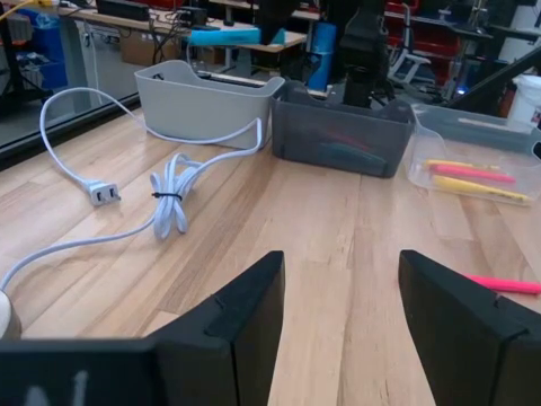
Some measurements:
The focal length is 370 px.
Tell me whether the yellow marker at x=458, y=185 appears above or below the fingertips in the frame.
above
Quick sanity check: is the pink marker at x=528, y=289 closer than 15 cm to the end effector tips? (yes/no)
no
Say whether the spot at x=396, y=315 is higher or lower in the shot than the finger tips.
lower
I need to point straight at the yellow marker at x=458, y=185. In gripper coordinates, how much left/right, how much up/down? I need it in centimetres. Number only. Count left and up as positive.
(-19.1, -8.9)
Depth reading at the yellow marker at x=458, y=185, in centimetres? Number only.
50.3
